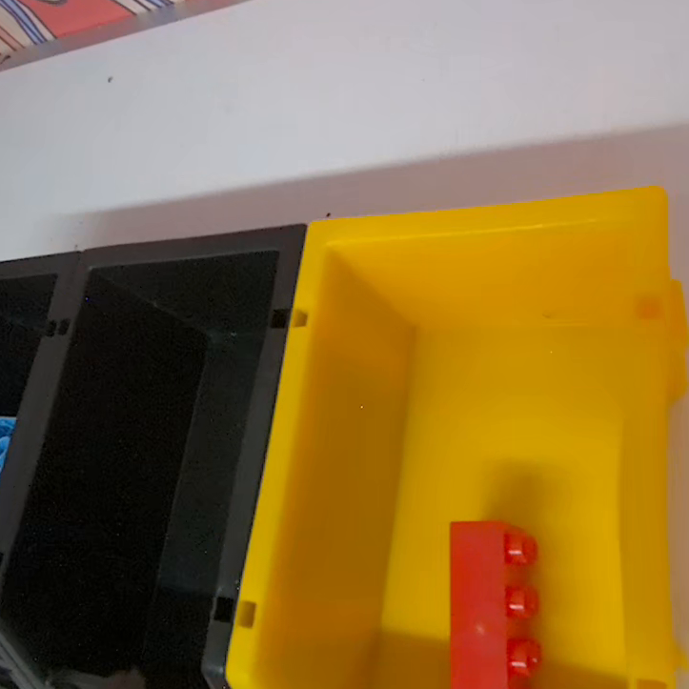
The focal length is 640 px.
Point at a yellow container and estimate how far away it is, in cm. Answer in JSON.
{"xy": [485, 347], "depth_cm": 26.9}
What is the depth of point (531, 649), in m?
0.207
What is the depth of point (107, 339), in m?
0.281
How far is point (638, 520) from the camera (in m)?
0.156
